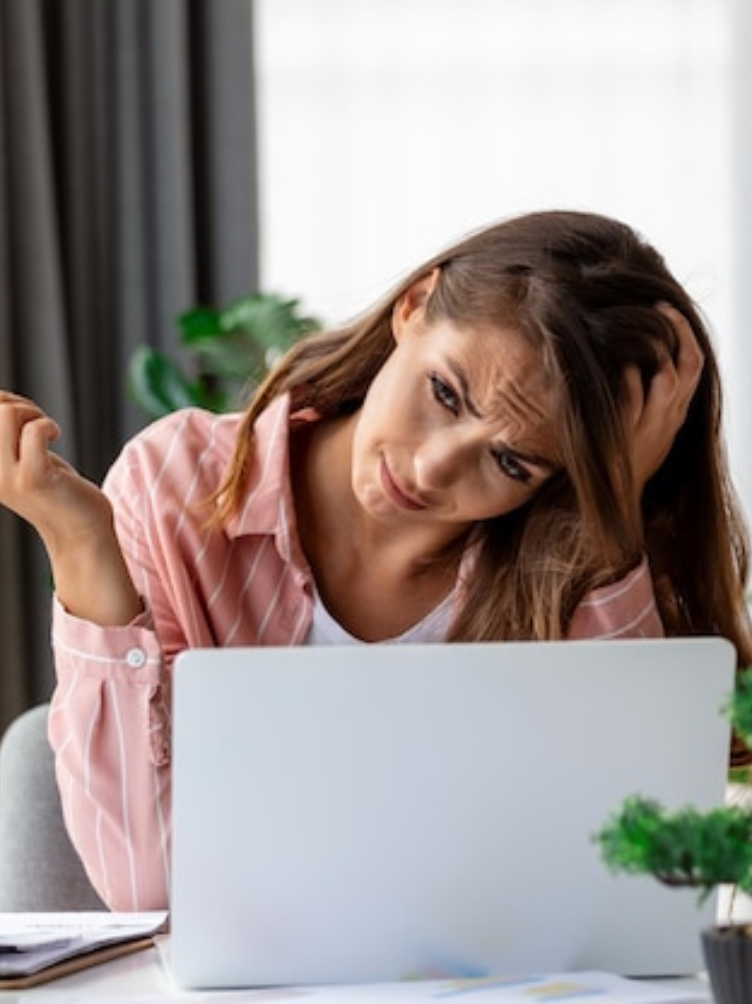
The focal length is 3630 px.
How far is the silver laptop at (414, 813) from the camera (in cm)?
198.0
